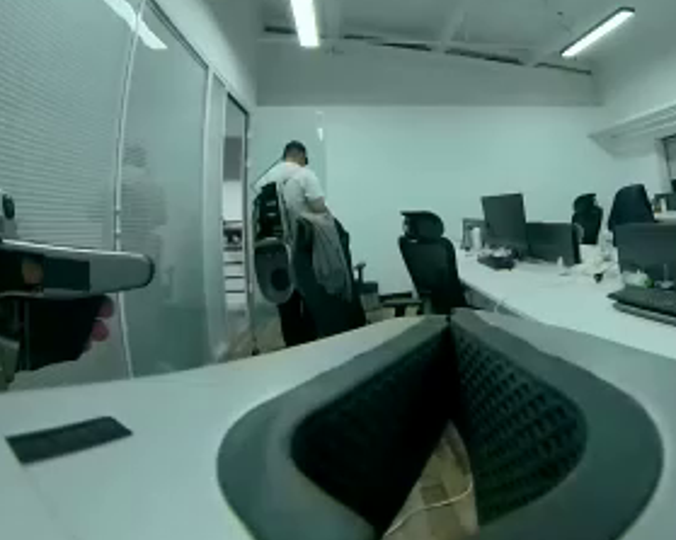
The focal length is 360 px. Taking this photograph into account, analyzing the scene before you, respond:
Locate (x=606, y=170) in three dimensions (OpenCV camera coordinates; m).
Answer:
(3.973, -1.247, 4.406)

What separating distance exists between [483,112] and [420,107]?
2.990 ft

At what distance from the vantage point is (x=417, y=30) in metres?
3.991

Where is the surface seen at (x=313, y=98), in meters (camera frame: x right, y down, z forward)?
(-0.400, -2.137, 4.463)

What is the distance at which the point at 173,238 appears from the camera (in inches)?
99.03

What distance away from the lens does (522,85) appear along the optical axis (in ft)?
14.164

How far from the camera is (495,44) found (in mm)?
3958

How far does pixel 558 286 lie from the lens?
1494 mm

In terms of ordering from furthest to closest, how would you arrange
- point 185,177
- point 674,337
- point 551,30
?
point 551,30, point 185,177, point 674,337

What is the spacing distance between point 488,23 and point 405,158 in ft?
6.872

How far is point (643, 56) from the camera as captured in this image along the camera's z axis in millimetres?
3135

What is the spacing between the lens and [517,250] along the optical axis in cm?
233.0

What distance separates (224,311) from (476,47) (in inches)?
174.64

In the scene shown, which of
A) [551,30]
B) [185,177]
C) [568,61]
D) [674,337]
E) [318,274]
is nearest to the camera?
[674,337]

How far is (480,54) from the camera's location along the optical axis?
428.9 cm

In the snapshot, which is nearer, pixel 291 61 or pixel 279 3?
pixel 279 3

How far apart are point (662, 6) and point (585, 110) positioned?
82.38 inches

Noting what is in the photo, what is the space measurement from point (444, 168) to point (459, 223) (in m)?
0.763

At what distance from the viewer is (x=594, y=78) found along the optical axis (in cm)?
421.5

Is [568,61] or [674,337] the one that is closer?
[674,337]

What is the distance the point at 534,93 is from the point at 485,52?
0.971 meters

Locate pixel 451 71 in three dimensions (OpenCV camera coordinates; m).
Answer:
(1.472, -2.668, 4.341)
